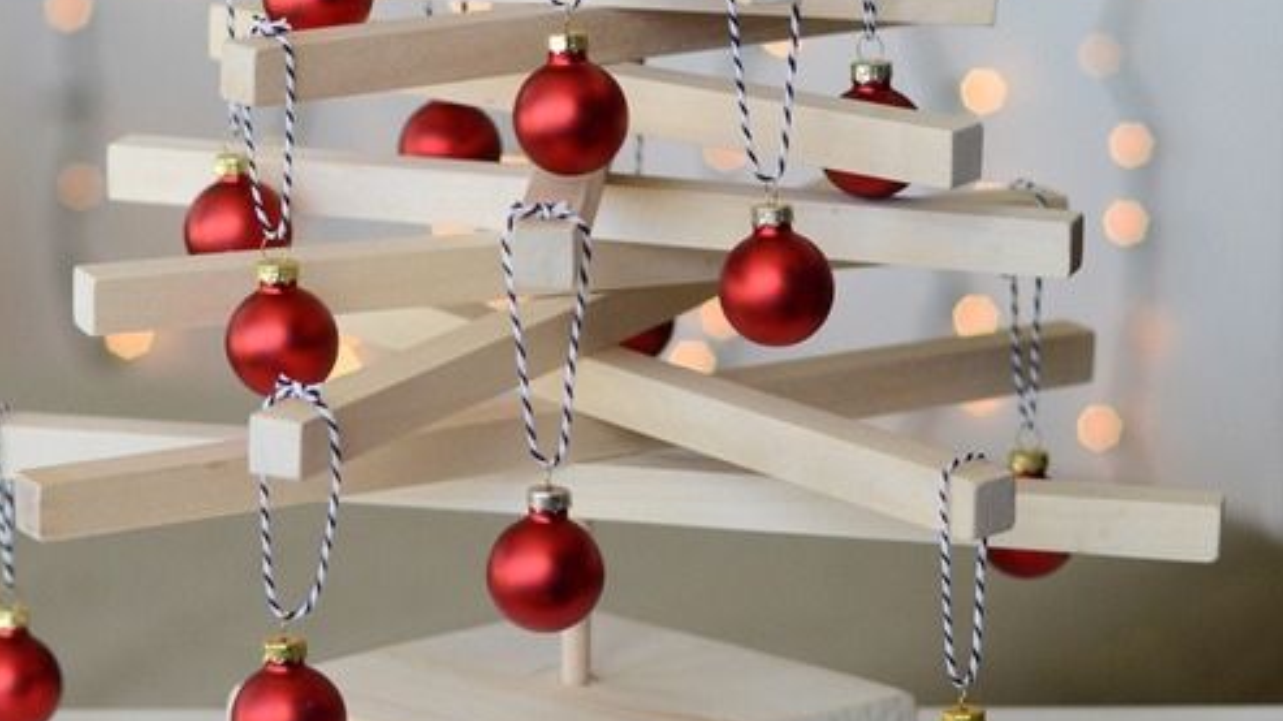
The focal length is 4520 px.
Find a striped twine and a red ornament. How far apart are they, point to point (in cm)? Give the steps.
Striped twine: at (521, 331), depth ≈ 108.8 cm
Red ornament: at (545, 566), depth ≈ 104.3 cm
Difference across the image ≈ 5.2 cm
Depth difference = 108.8 - 104.3 = 4.5 cm
Total distance = √(difference across the image² + depth difference²) = √(5.2² + 4.5²) = 6.9 cm
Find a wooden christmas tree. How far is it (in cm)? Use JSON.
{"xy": [571, 225], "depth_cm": 104.2}
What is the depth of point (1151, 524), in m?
1.066
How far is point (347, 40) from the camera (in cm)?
105.8
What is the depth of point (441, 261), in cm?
110.3
